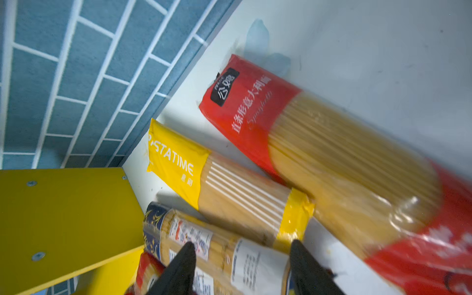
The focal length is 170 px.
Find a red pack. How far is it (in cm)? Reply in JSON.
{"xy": [332, 153], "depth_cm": 12.6}
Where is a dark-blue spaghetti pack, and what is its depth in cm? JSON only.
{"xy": [204, 243], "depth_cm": 18.5}
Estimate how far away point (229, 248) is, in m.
0.165
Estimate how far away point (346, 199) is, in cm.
12.4
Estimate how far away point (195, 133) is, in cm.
26.3
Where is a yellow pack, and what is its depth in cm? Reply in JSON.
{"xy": [230, 184], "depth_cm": 18.2}
